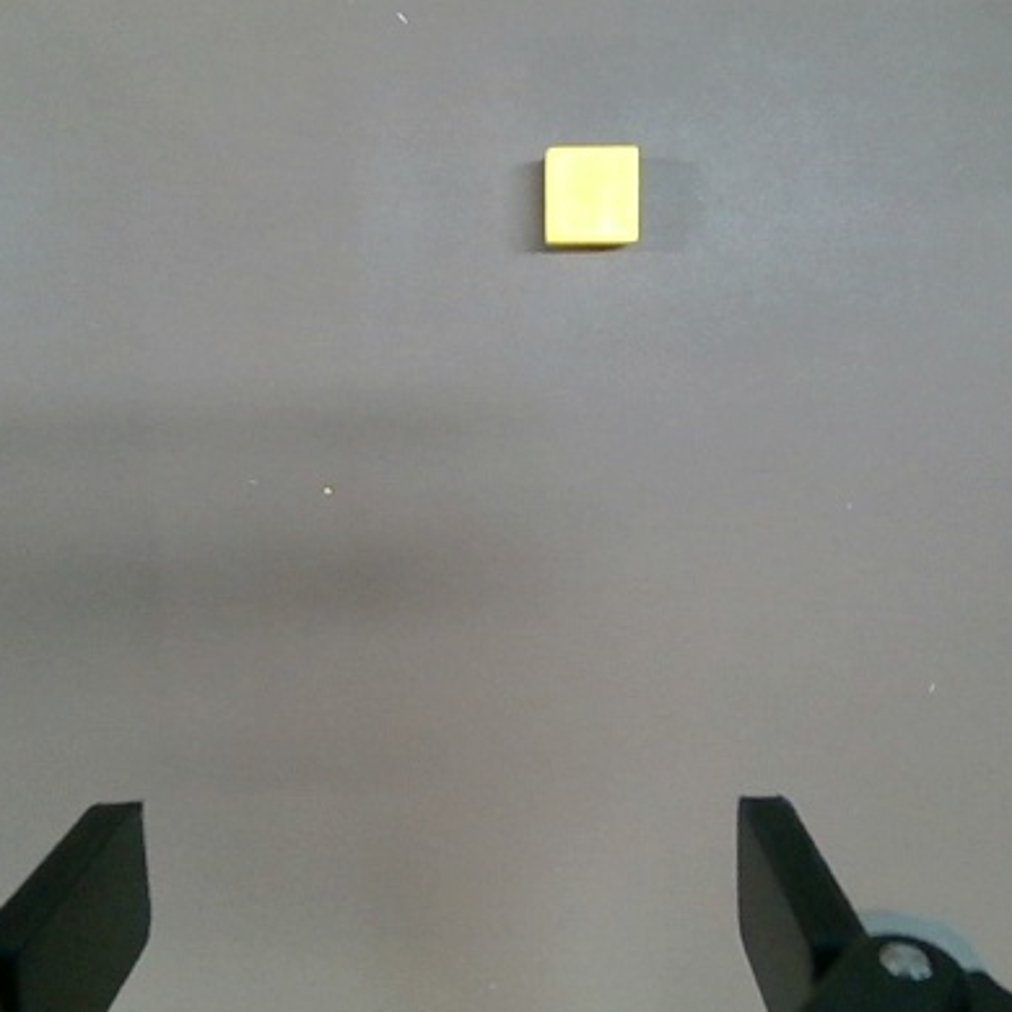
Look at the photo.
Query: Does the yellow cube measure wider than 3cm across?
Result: Yes
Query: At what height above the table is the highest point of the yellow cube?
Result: 3.8cm
